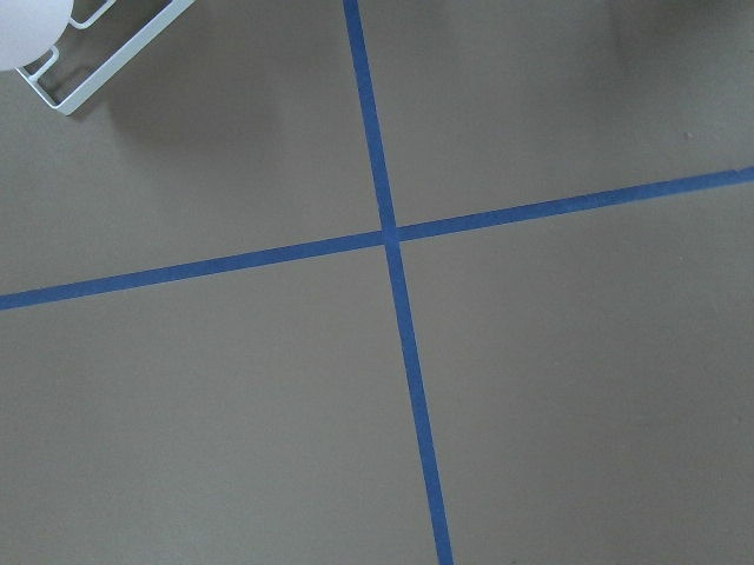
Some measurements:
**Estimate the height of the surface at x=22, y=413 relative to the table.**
0.0 centimeters

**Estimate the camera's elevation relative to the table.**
36.5 centimeters

